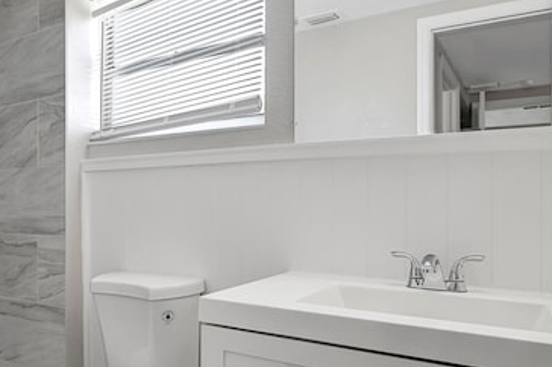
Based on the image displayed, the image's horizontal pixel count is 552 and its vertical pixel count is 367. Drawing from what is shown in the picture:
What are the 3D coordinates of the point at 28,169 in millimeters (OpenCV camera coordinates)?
(-1154, -61, 2127)

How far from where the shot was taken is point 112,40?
2.16 meters

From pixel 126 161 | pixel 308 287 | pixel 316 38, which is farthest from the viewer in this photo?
pixel 126 161

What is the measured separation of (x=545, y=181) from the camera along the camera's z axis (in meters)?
1.19

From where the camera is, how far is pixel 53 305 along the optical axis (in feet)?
6.47

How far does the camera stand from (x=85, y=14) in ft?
7.09

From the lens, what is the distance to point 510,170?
4.04 ft

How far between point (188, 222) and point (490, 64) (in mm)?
1118

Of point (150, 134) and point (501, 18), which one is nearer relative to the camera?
point (501, 18)

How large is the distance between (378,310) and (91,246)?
135cm

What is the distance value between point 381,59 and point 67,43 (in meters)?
1.39

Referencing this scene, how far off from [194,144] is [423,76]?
88 centimetres

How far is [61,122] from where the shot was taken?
6.66ft

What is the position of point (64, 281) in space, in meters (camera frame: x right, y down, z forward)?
(-0.92, 0.43, 1.95)

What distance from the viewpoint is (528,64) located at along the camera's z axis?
4.09 feet

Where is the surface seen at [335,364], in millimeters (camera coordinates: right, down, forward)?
(124, 380, 938)

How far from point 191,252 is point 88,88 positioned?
3.14 feet

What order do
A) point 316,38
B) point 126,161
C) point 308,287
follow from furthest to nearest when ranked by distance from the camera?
1. point 126,161
2. point 316,38
3. point 308,287

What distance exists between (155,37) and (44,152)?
0.72 metres

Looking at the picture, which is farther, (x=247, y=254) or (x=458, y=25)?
(x=247, y=254)

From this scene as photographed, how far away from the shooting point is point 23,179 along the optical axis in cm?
214

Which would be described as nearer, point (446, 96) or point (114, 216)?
point (446, 96)

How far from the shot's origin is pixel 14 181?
2.17 m
